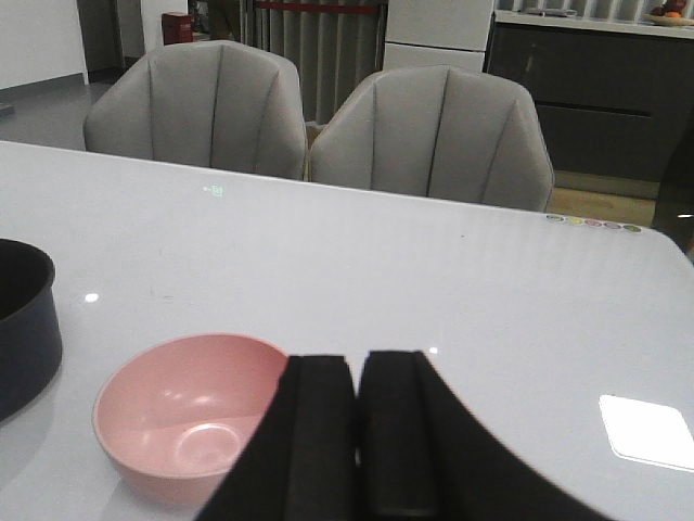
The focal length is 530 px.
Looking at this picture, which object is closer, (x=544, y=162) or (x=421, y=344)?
(x=421, y=344)

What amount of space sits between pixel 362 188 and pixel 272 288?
23.13 inches

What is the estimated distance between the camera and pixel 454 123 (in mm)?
1117

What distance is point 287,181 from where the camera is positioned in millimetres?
905

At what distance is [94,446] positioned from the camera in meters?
0.385

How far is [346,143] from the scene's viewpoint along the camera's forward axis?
110.7 centimetres

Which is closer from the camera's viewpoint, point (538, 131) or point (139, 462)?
point (139, 462)

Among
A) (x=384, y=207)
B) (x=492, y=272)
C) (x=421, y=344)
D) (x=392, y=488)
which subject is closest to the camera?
(x=392, y=488)

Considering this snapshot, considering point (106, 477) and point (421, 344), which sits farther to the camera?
point (421, 344)

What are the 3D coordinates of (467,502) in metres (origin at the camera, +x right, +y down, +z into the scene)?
(0.016, 0.032, 0.068)

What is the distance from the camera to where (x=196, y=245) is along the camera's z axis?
674 millimetres

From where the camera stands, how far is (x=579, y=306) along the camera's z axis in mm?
605

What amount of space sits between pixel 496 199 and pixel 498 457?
1.039 meters

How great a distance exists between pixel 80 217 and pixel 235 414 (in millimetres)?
457

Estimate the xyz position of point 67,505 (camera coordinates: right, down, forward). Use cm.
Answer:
(-17.5, 16.3, 34.2)

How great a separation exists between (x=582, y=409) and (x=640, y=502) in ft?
0.294

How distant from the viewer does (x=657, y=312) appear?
0.605 meters

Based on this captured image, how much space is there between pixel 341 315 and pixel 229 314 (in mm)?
114

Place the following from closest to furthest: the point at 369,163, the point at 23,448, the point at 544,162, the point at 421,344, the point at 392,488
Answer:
the point at 392,488
the point at 23,448
the point at 421,344
the point at 544,162
the point at 369,163

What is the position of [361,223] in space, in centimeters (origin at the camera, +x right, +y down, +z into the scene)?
(2.6, -3.6, 77.2)

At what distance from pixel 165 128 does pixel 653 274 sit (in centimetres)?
99.7

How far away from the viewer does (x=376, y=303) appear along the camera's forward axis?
0.581 metres

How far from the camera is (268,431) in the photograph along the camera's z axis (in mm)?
86
